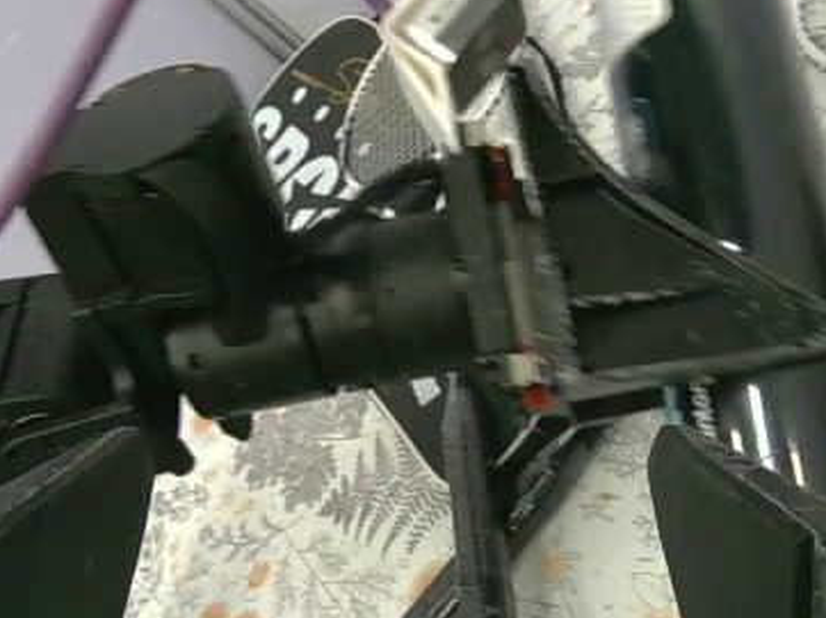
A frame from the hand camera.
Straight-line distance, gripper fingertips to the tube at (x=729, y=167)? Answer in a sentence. The gap between the jaw tips and the tube at (x=729, y=167) is about 16.4 cm.
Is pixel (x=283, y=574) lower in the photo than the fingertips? Yes.
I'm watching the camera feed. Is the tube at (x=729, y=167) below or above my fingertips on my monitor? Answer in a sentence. The tube at (x=729, y=167) appears above the fingertips in the frame.
